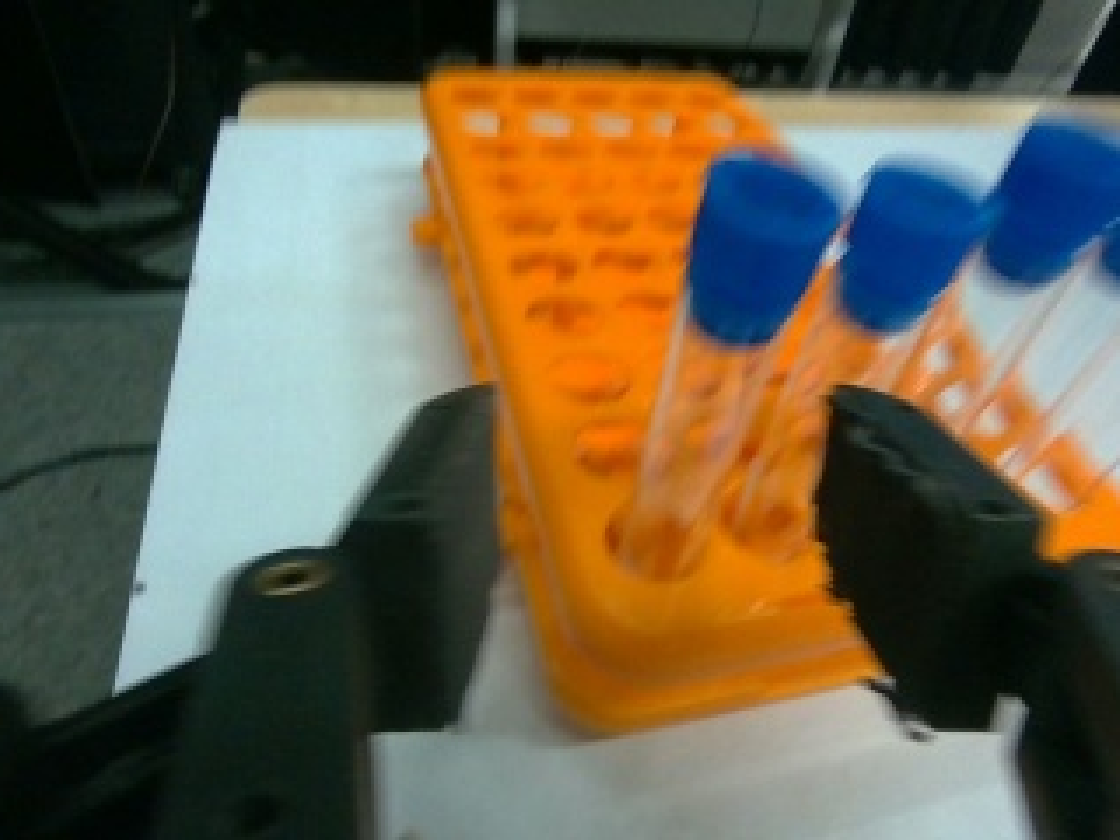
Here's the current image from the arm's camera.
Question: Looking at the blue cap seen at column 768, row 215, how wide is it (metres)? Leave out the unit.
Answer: 0.014

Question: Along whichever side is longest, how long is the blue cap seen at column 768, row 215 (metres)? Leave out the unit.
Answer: 0.021

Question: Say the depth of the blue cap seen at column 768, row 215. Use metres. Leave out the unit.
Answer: 0.084

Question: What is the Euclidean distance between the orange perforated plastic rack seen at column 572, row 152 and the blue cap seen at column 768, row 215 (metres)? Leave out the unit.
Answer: 0.187

